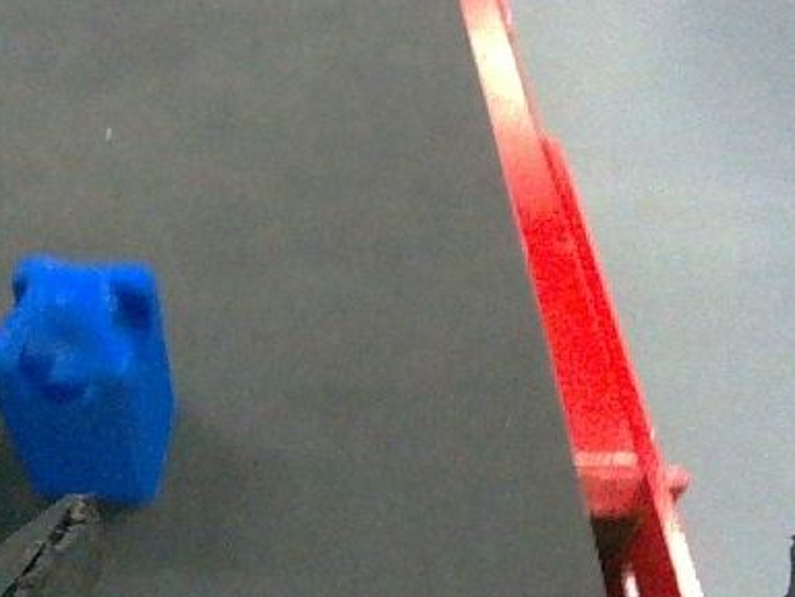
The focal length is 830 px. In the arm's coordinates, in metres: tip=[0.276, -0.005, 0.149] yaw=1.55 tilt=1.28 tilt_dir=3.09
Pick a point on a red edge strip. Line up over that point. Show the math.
Red edge strip: at (609, 428)
Going straight down, the gripper lands: below the image
Offset right in the image ≈ 0.109 m
Offset up in the image ≈ 0.155 m
Image right, in the arm's axes = (cos(yaw), sin(yaw)) = (cos(1.55), sin(1.55)) = (0.021, 1.000)
Image up, in the arm's axes = (-sin(yaw), cos(yaw)) = (-1.000, 0.021)
Move = offset right · image right + offset up · image up = 0.109 · (0.021, 1.000) + 0.155 · (-1.000, 0.021) = (-0.153, 0.112) m
Goal = tip + move = (0.276, -0.005) + (-0.153, 0.112) = (0.123, 0.107) m
Length of the move = √((-0.153)² + 0.112²) = 0.190 m
Lined up before the move (within 0.02 m)? 0.190 ≥ 0.02, so no
